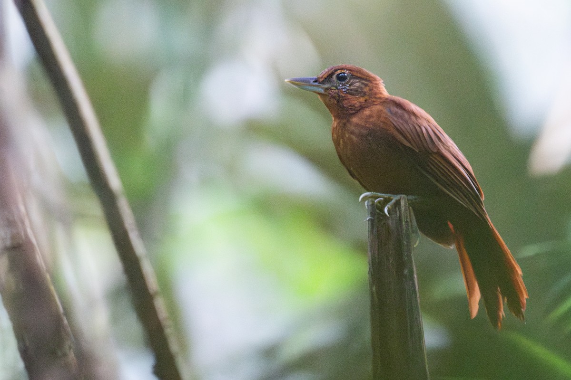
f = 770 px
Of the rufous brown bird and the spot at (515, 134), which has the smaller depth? The rufous brown bird.
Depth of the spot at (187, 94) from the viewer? 46.2 centimeters.
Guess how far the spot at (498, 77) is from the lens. 45.3 centimeters.
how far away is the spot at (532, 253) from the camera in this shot 43.3 centimeters.
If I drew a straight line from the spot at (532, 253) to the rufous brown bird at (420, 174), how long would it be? 10.5 centimeters.
